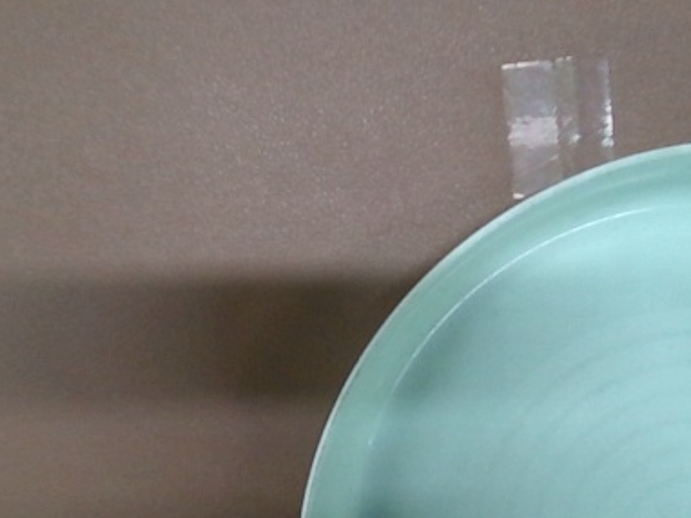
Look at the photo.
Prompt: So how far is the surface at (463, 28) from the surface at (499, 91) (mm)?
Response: 16 mm

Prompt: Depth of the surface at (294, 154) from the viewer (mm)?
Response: 156 mm

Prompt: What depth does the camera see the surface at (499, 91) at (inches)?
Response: 6.2 in

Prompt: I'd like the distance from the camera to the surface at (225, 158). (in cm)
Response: 15.6 cm

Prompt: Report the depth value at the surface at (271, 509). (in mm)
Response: 159 mm

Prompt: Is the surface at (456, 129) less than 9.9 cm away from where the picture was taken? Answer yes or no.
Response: No

